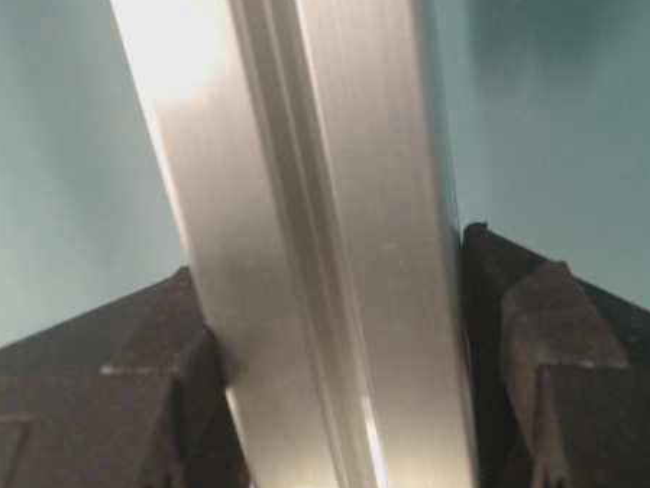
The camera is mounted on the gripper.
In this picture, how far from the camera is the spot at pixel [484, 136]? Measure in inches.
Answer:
9.7 inches
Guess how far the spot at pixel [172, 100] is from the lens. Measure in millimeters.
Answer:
103 millimeters
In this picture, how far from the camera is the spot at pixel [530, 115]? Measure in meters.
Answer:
0.242 meters
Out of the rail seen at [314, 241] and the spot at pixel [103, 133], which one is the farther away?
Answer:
the spot at pixel [103, 133]
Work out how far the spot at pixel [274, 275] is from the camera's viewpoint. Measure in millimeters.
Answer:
111 millimeters
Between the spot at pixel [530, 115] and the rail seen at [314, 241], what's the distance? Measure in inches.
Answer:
5.7 inches
